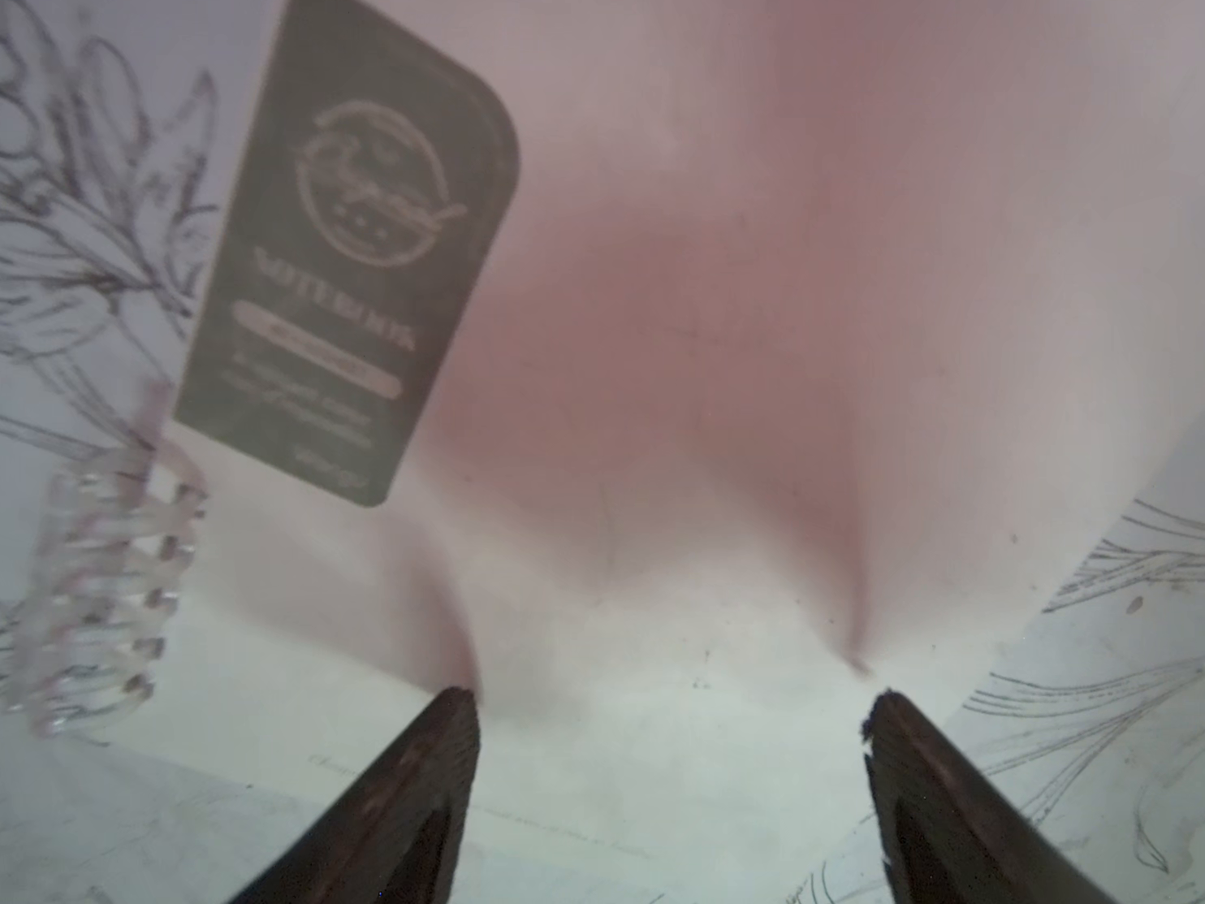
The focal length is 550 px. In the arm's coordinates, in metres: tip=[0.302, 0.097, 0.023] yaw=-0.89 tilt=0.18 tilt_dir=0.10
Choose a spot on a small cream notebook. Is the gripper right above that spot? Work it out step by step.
Small cream notebook: pixel (926, 205)
Going straight down, the gripper lands at: (671, 680)
Gap right in the picture ≈ 0.037 m
Gap up in the picture ≈ 0.079 m
Picture right, in the arm's axes = (cos(yaw), sin(yaw)) = (cos(-0.89), sin(-0.89)) = (0.629, -0.777)
Picture up, in the arm's axes = (-sin(yaw), cos(yaw)) = (0.777, 0.629)
Move = gap right × picture right + gap up × picture up = 0.037 × (0.629, -0.777) + 0.079 × (0.777, 0.629) = (0.085, 0.021) m
Target = tip + move = (0.302, 0.097) + (0.085, 0.021) = (0.387, 0.118) m
Distance to move = √(0.085² + 0.021²) = 0.088 m
Lined up (within 0.02 m)? 0.088 ≥ 0.02, so no
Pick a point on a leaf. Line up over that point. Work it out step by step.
Leaf: pixel (168, 174)
Going straight down, the gripper lands at: (671, 680)
Gap right in the picture ≈ -0.069 m
Gap up in the picture ≈ 0.084 m
Picture right, in the arm's axes = (cos(yaw), sin(yaw)) = (cos(-0.89), sin(-0.89)) = (0.629, -0.777)
Picture up, in the arm's axes = (-sin(yaw), cos(yaw)) = (0.777, 0.629)
Move = gap right × picture right + gap up × picture up = -0.069 × (0.629, -0.777) + 0.084 × (0.777, 0.629) = (0.022, 0.106) m
Target = tip + move = (0.302, 0.097) + (0.022, 0.106) = (0.324, 0.203) m
Distance to move = √(0.022² + 0.106²) = 0.108 m
Lined up already (within 0.02 m)? 0.108 ≥ 0.02, so no
